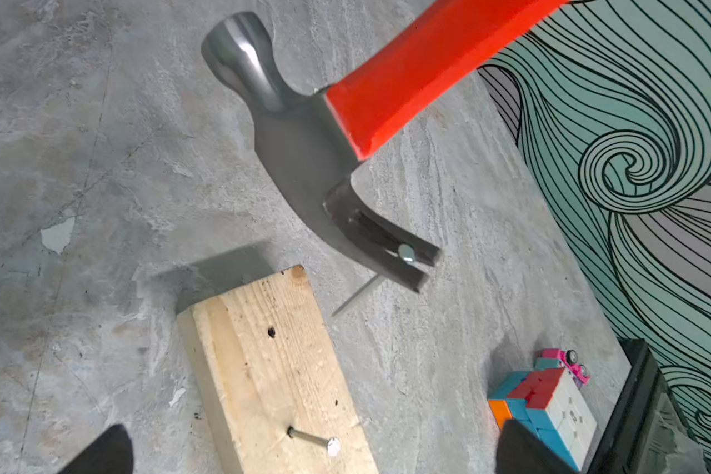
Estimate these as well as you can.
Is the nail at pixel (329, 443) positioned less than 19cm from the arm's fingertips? Yes
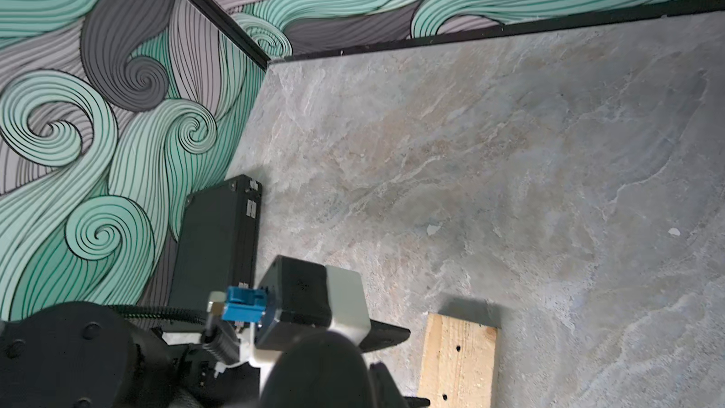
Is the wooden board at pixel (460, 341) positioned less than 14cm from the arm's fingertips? No
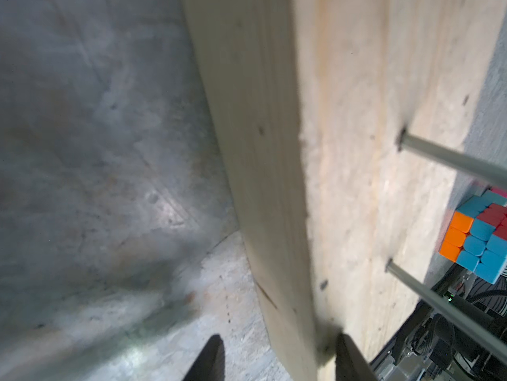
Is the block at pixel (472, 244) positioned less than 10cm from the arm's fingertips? No
